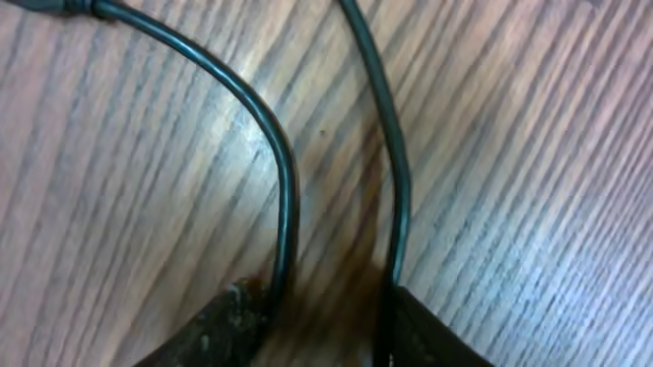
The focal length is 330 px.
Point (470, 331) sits 10 centimetres from the camera.
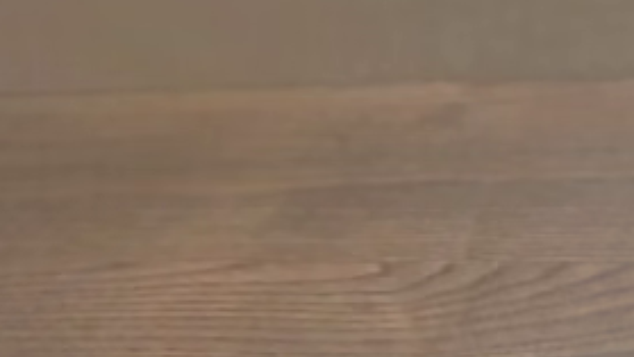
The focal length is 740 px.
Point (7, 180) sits 57 centimetres from the camera.
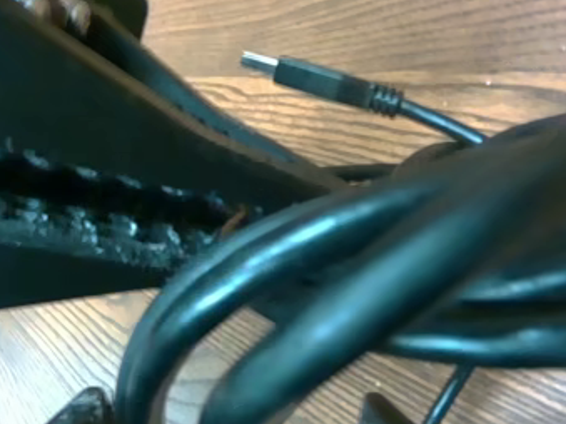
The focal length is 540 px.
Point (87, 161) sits 7 centimetres from the camera.
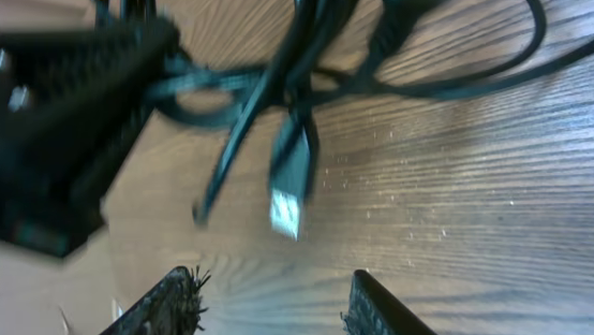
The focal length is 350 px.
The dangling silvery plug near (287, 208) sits 12 centimetres from the camera.
